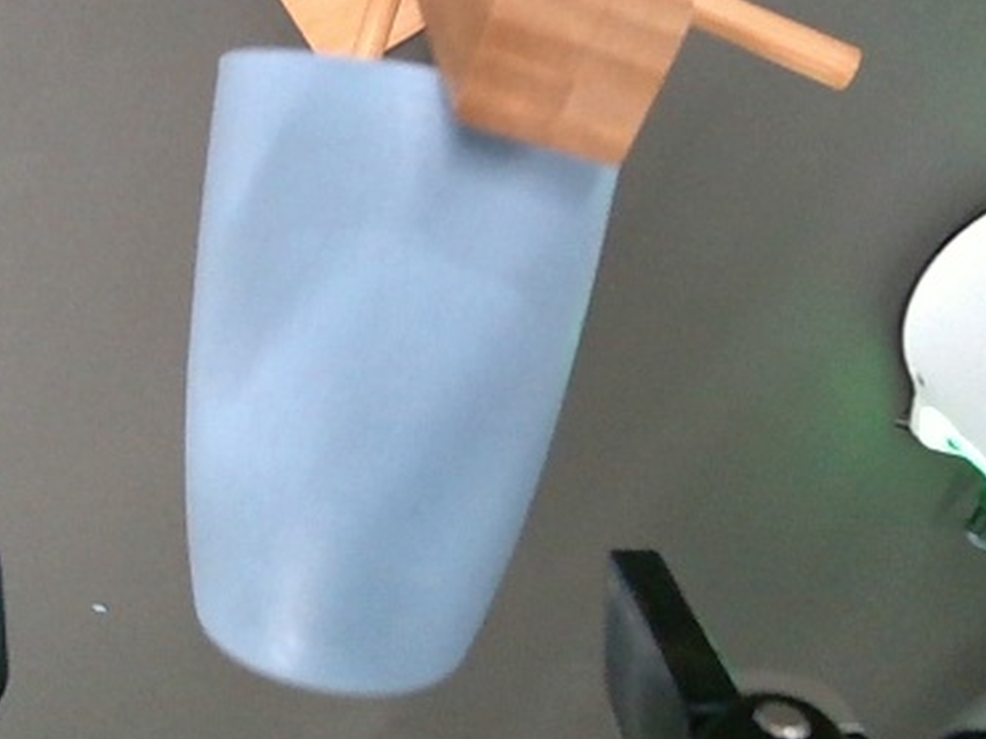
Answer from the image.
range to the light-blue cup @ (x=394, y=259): 15.8 cm
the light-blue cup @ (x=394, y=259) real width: 6.6 cm
